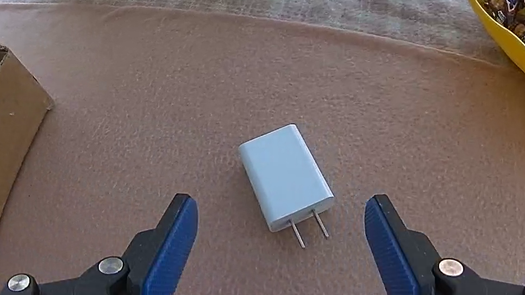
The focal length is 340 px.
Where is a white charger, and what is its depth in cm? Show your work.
Position in the image: (292, 190)
Endpoints: (258, 202), (322, 174)
Size in pixels = √((322 − 258)² + (202 − 174)²) = 70 px
Real size ≈ 3.4 cm
Distance = focal length × real size / size in pixels = 340 × 3.4 / 70 = 16.5 cm
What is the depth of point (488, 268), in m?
0.15
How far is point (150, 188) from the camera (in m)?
0.19
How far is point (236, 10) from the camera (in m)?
0.27
